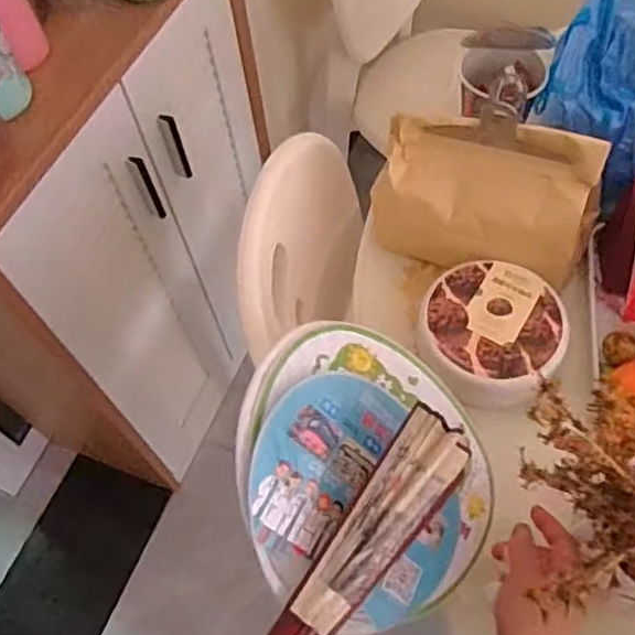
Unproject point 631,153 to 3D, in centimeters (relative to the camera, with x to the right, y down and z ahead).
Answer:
(31.9, -16.6, 67.0)

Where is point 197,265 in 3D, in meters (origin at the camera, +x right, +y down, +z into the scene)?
(-0.191, -0.086, 1.104)

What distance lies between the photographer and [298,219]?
2.333ft

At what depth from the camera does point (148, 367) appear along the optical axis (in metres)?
1.164

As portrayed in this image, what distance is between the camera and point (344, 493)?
18.97 inches

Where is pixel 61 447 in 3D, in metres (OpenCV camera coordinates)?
(-0.492, 0.249, 1.338)

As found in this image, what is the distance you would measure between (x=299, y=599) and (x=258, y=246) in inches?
12.69

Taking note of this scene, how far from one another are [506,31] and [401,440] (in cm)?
46.2

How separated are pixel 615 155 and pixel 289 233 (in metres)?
0.344

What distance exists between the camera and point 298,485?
46.4 cm

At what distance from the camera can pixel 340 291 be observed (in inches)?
31.91

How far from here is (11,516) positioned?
1.314 metres

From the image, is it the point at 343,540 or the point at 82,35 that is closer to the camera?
the point at 343,540

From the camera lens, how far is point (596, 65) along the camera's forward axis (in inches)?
28.74

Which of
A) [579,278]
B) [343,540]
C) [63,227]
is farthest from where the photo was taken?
[63,227]

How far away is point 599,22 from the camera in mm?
736

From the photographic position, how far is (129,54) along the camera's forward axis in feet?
2.610

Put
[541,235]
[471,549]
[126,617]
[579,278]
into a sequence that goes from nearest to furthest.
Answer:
1. [471,549]
2. [541,235]
3. [579,278]
4. [126,617]

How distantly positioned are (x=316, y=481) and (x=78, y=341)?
1.915 ft

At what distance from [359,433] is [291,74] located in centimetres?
91.8

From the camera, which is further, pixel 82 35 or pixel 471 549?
pixel 82 35

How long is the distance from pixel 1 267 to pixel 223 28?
479 millimetres

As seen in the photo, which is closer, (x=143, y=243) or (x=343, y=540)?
(x=343, y=540)
